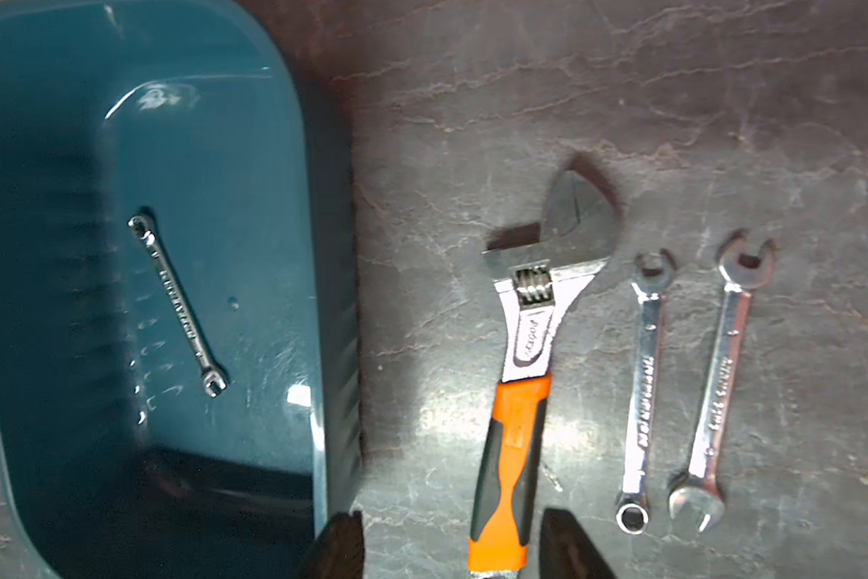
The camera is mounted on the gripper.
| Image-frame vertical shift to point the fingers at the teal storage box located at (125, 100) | up |
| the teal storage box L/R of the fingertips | left |
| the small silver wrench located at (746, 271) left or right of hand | right |
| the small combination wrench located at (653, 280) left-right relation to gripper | right |
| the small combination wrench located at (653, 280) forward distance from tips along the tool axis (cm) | 11.6 |
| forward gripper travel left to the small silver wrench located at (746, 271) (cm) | 10.9 |
